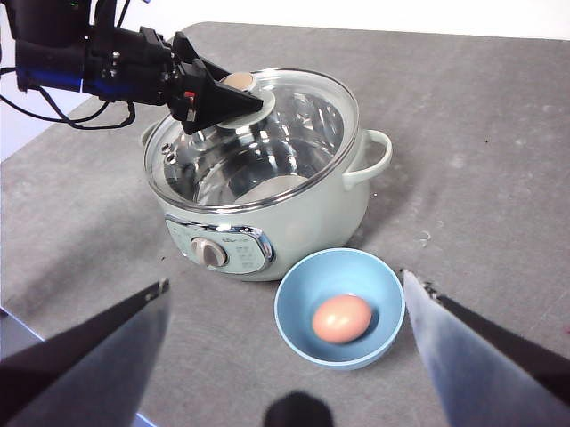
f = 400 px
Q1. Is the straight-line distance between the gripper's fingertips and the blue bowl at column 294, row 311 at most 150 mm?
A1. no

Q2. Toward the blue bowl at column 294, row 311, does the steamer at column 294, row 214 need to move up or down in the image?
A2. down

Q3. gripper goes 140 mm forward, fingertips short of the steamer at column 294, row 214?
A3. yes

